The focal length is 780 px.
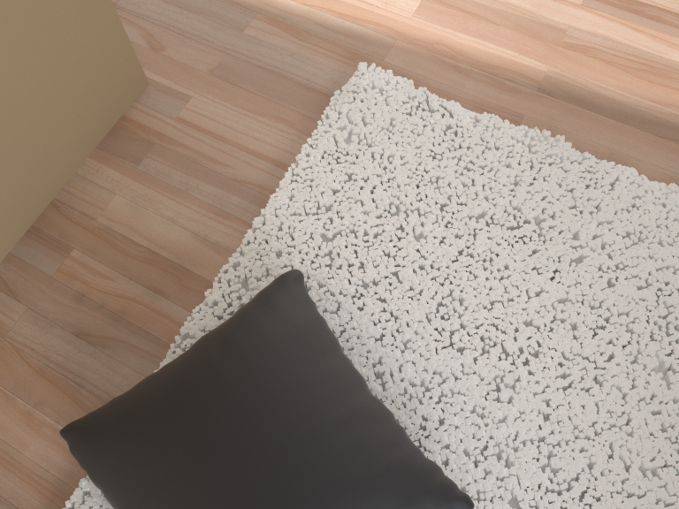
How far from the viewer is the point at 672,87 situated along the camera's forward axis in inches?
79.1

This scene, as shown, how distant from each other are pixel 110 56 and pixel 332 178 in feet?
2.13

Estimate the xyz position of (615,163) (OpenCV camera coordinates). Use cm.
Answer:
(69, -23, 193)

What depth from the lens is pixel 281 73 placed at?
212 cm

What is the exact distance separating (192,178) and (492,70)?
0.85 metres

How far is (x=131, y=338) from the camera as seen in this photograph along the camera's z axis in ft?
5.99

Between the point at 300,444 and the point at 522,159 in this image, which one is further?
the point at 522,159

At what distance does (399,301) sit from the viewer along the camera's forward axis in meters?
1.78

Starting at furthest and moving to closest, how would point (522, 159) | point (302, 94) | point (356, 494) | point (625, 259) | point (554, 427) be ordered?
point (302, 94), point (522, 159), point (625, 259), point (554, 427), point (356, 494)

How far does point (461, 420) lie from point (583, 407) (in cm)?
25

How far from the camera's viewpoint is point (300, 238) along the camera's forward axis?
6.11 feet

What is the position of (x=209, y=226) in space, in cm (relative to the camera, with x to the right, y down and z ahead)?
(-32, -7, 193)

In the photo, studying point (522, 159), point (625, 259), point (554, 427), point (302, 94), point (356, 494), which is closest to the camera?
point (356, 494)

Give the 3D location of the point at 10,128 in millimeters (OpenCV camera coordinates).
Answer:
(-745, -283, 1733)

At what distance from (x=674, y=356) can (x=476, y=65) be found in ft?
2.90

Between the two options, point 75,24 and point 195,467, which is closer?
point 195,467

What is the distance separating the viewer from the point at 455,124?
1.97m

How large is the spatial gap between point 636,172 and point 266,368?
3.34 ft

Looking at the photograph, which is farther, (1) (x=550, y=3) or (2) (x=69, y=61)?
(1) (x=550, y=3)

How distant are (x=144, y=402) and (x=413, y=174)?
81 centimetres

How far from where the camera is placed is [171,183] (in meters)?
1.99

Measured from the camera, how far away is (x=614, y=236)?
1812 millimetres

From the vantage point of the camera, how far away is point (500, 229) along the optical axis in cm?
184
